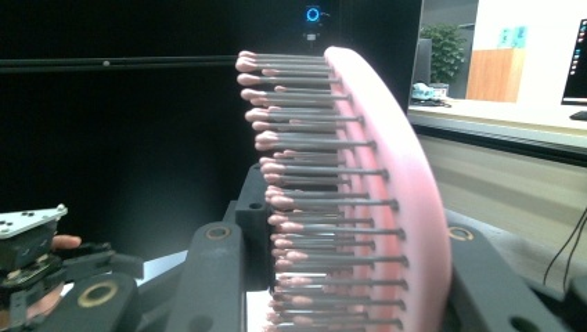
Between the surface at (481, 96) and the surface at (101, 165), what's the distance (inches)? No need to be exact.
160 in
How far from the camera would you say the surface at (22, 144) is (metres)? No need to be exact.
Roughly 1.00 m.
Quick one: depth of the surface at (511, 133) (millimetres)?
It's about 1101 mm away.
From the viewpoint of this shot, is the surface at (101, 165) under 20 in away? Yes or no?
no
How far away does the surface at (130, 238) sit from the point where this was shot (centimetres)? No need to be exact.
Looks like 128 cm.
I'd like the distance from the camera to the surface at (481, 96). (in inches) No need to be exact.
Its depth is about 145 in.
